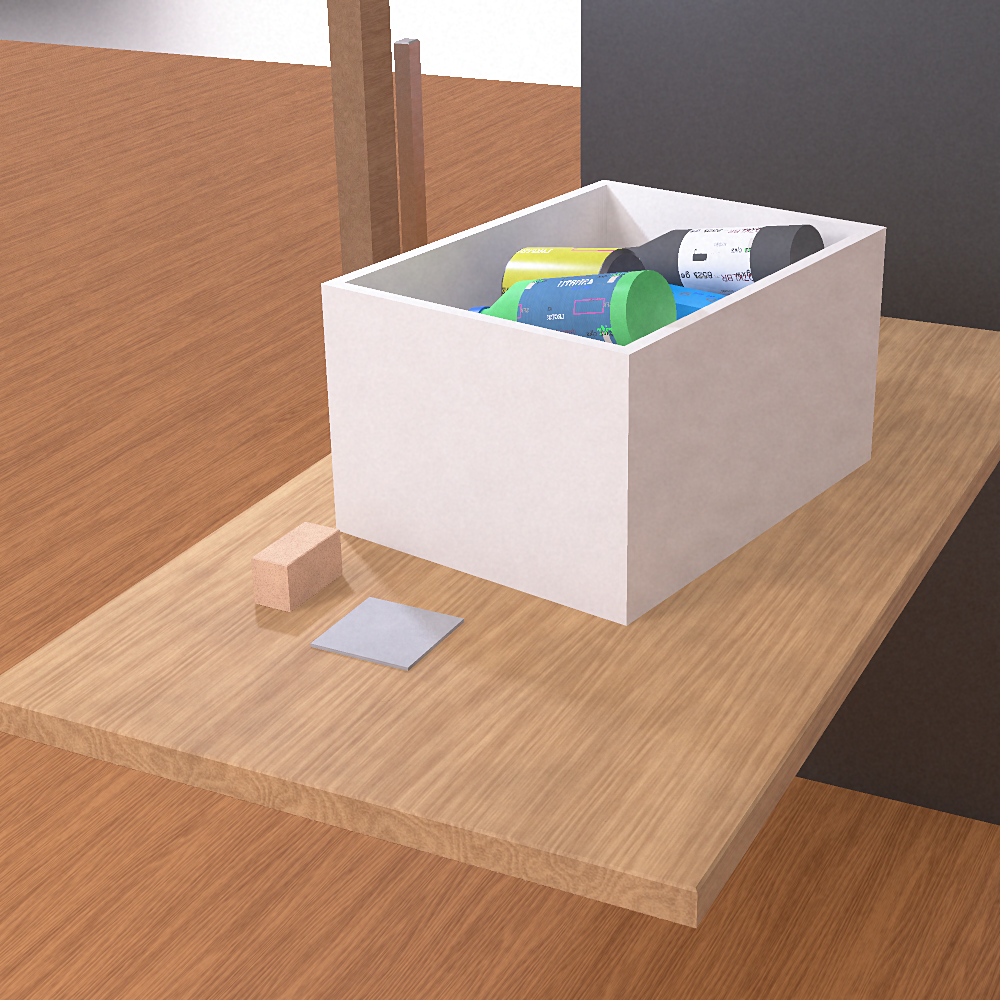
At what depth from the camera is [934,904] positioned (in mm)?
2109

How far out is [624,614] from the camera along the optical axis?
141.0 cm

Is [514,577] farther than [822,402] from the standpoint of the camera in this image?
No

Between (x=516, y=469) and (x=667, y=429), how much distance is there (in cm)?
12.3

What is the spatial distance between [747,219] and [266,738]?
70.0 centimetres

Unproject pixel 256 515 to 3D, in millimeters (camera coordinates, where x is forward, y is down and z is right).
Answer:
(1613, 14, -213)

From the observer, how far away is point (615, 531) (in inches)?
54.62

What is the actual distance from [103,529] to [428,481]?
1707 millimetres

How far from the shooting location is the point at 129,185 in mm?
5191

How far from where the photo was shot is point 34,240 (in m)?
4.698

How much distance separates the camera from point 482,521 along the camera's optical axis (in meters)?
1.470

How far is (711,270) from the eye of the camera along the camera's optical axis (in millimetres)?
1626

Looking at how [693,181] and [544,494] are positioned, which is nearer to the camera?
[544,494]

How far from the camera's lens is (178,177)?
5263mm

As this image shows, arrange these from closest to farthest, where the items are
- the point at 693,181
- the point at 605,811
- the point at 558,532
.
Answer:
the point at 605,811, the point at 558,532, the point at 693,181

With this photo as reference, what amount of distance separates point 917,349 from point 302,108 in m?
4.395

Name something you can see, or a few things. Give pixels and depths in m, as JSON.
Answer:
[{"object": "box", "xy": [296, 566], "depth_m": 1.439}, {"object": "bottle", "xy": [727, 255], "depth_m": 1.613}]

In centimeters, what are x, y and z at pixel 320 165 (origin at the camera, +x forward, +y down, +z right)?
(535.9, -97.2, -52.2)
